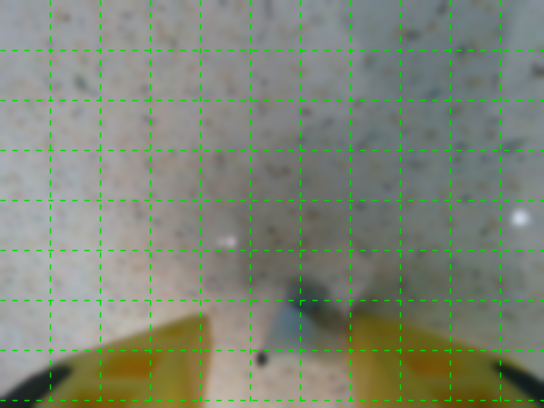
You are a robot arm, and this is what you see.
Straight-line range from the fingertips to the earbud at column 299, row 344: 11 millimeters.
